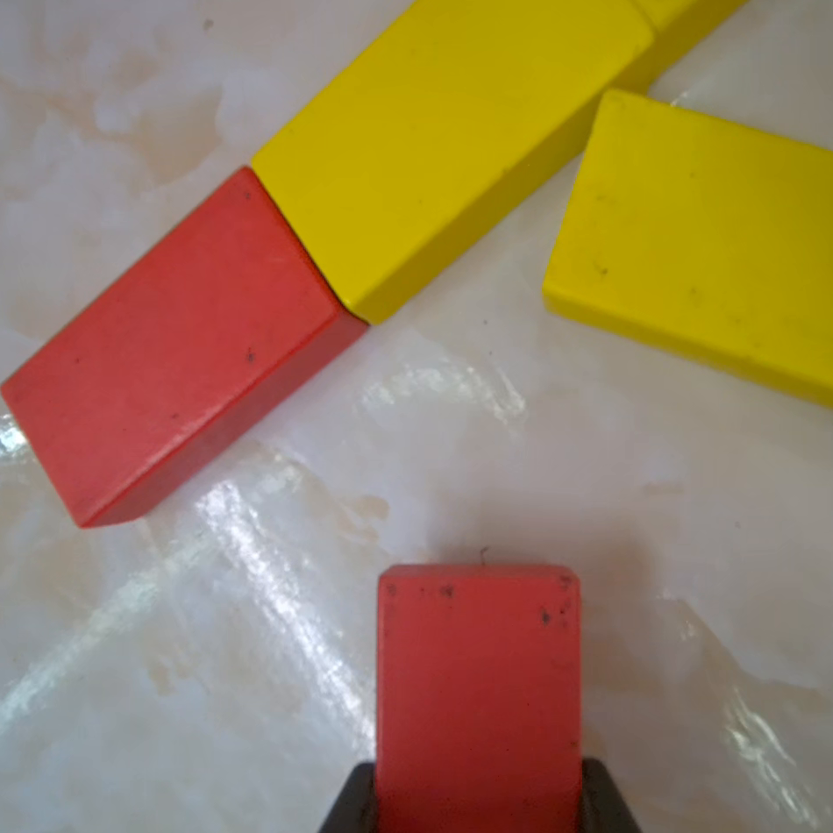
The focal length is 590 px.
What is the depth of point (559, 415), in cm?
10.9
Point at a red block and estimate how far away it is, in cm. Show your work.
Location: (217, 324)
Endpoints: (43, 466), (303, 249)
Size in pixels = √((303 − 43)² + (466 − 249)²) = 339 px
Physical size ≈ 5.9 cm
Depth = focal length × physical size / size in pixels = 590 × 5.9 / 339 = 10.3 cm
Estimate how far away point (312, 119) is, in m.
0.097
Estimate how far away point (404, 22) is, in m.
0.095
